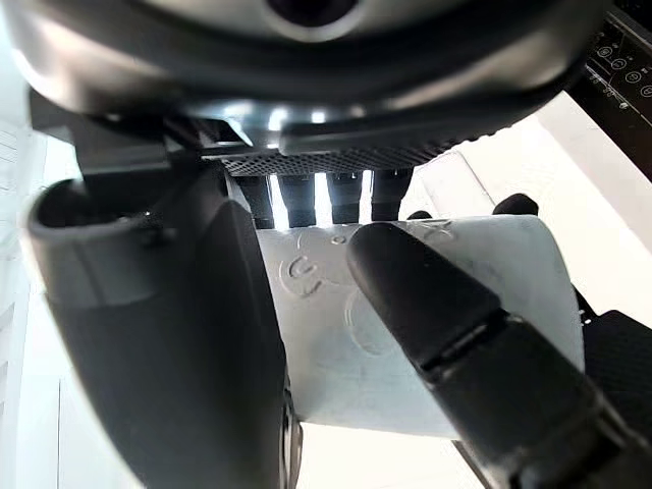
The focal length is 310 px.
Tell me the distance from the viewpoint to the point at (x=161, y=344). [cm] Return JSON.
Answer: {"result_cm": 4.6}
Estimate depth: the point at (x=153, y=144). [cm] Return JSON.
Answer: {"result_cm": 4.7}
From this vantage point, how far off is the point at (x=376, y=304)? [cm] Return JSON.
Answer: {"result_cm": 6.9}
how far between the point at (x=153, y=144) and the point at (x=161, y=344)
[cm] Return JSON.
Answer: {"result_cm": 3.1}
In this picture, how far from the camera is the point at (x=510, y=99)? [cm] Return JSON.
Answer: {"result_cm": 5.0}
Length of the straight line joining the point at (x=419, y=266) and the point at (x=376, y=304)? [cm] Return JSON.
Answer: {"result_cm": 1.3}
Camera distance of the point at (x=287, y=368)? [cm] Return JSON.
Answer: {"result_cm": 8.3}
